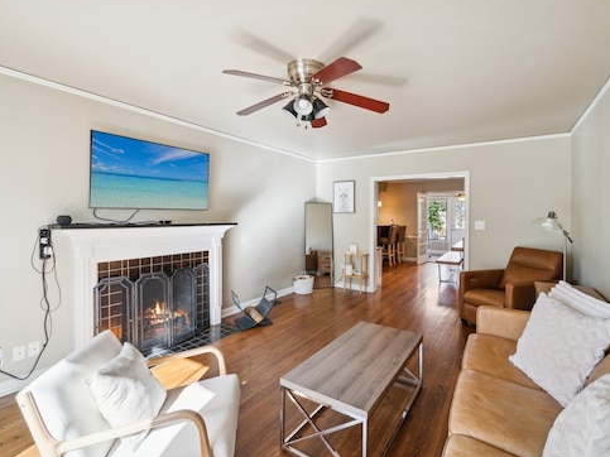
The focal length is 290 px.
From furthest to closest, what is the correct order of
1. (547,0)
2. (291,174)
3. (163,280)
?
1. (291,174)
2. (163,280)
3. (547,0)

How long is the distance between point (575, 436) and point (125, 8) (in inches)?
104

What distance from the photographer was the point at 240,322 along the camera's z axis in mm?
3682

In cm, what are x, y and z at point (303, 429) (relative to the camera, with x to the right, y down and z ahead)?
(1, 131, 189)

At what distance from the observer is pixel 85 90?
2.70 m

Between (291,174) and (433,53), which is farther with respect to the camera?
(291,174)

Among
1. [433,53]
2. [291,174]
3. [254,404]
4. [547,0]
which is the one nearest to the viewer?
[547,0]

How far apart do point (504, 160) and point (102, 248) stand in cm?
489

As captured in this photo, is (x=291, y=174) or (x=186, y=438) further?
(x=291, y=174)

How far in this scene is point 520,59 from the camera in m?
1.80

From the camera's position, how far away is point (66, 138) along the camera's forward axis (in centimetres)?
266

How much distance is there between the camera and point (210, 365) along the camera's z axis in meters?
2.74

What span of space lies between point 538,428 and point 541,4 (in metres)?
2.04

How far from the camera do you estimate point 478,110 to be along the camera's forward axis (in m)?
2.72

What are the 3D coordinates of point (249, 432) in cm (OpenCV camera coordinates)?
(-34, 131, 191)

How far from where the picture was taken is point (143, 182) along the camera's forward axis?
10.2ft

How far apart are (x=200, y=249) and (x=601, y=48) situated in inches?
155

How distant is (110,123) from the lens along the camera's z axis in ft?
9.58

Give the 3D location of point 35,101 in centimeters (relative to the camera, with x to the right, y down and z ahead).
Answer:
(-213, -102, 251)

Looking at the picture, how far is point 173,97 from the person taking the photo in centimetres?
276

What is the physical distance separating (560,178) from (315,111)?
3.52 metres

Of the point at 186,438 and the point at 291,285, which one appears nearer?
the point at 186,438

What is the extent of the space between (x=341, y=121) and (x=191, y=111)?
1.61 meters
